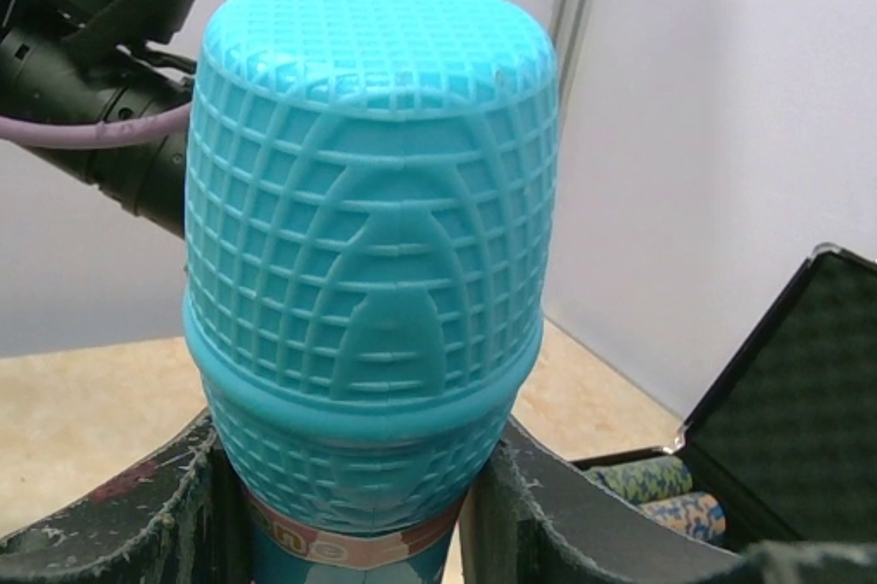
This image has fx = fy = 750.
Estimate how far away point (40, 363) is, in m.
0.68
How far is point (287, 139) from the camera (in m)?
0.07
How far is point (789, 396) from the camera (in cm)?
59.2
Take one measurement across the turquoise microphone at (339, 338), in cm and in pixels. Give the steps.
Actual size ≈ 4.2 cm
Opposite edges: (185, 329), (538, 351)
Size in the image = sqrt((538 - 185)^2 + (351 - 329)^2) = 354 px
